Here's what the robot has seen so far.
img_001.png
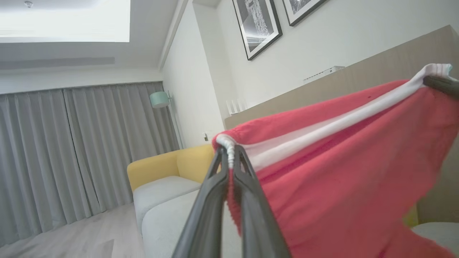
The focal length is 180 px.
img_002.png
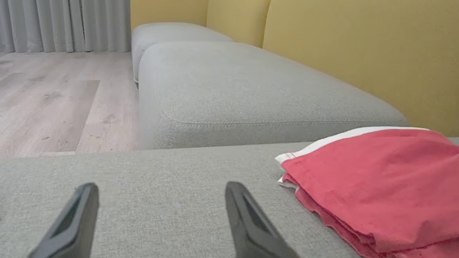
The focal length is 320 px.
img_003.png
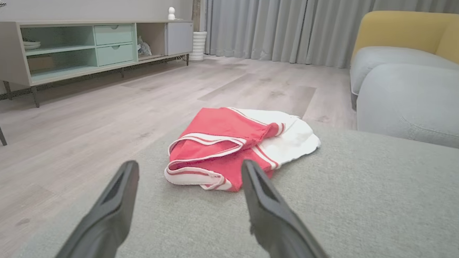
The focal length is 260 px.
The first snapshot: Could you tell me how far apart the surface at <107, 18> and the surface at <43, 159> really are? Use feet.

7.3

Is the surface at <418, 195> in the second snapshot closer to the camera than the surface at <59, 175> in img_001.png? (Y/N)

Y.

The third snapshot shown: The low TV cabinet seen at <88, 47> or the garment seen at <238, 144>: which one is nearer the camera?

garment

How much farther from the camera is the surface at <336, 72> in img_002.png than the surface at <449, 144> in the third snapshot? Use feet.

1.6

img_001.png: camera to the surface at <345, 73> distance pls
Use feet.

2.5

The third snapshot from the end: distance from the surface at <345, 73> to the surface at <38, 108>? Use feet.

12.5

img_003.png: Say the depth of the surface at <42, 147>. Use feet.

3.4

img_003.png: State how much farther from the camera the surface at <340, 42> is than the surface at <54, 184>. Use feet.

8.9

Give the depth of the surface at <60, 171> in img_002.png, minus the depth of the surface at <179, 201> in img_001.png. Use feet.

-2.8

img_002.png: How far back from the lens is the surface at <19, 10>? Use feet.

10.0

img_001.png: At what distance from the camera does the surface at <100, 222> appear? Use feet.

7.4

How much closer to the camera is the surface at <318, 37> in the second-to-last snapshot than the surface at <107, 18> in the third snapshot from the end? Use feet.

2.5

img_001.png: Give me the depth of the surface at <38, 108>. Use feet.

8.2

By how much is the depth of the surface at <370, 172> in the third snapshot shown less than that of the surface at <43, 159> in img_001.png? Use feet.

6.9

